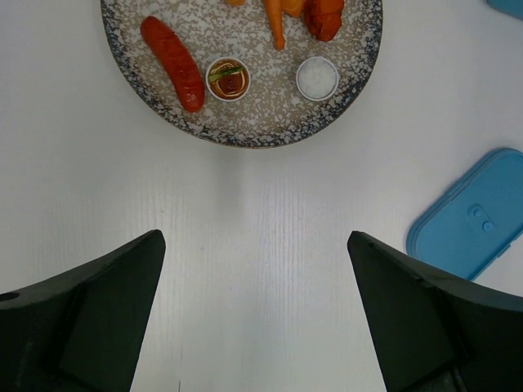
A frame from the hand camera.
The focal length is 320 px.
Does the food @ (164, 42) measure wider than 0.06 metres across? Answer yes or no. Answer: No.
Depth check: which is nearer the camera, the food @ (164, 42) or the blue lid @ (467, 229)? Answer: The food.
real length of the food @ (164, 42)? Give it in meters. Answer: 0.092 metres.
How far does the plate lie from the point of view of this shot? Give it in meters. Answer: 0.331 metres.
